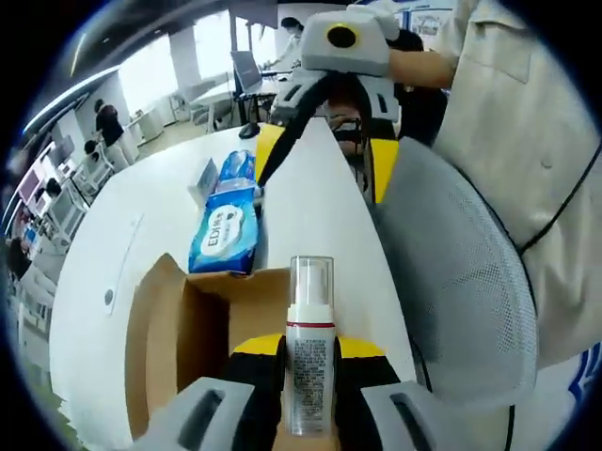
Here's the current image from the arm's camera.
the surface at (218, 137) depth from viewpoint = 0.62 metres
measured depth of the smooth white bench seen at (141, 225) = 0.38 metres
the white spray bottle seen at (309, 352) depth value = 0.09 metres
distant one of the surface at (358, 229), the surface at (155, 347) = the surface at (358, 229)
camera-to-wipes pack seen at (225, 230) distance = 0.30 metres
lens-to-surface at (340, 187) distance = 0.41 metres
